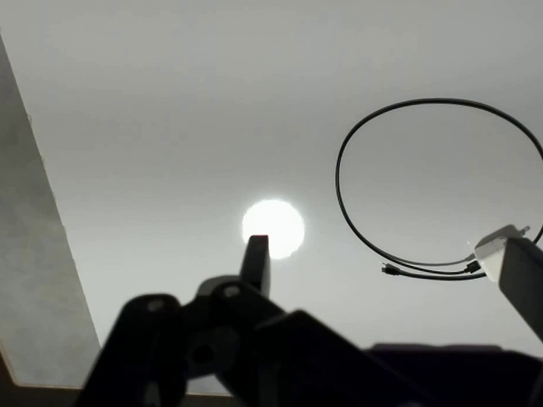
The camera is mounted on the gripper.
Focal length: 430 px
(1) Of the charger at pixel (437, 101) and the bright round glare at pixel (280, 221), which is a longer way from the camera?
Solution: The bright round glare
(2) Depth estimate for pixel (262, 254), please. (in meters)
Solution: About 0.140 meters
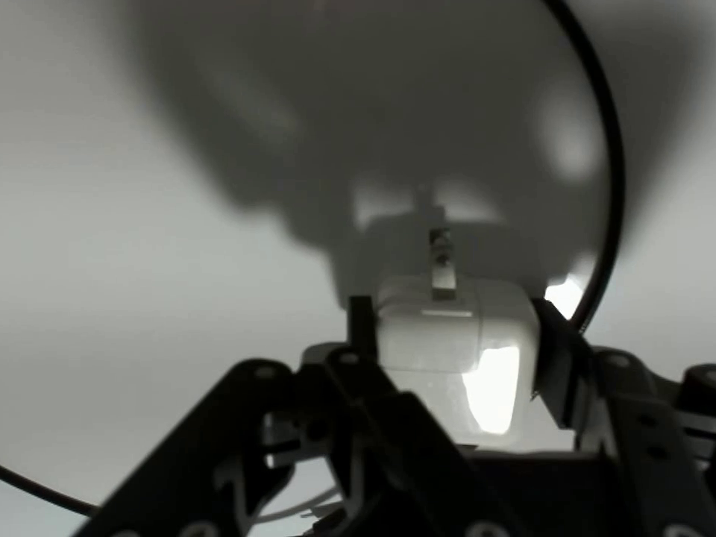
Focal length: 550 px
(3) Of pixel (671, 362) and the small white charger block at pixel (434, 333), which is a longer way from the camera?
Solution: Pixel (671, 362)
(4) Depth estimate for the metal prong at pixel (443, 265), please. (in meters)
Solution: About 0.149 meters
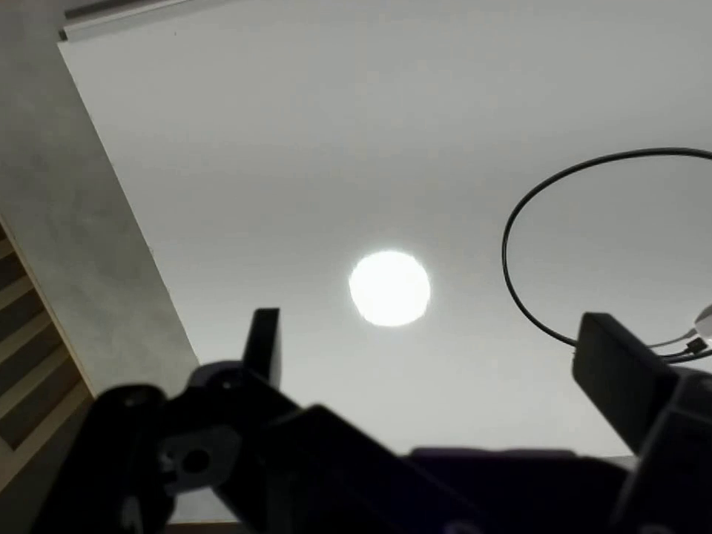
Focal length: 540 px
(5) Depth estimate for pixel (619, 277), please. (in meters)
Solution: About 0.564 meters
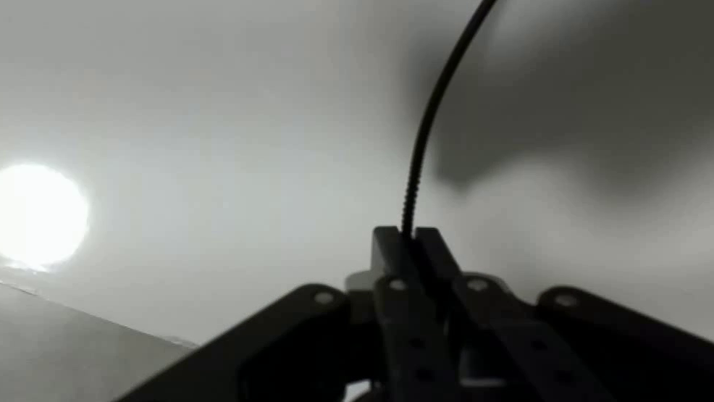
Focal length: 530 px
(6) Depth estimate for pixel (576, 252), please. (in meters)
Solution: About 0.249 meters
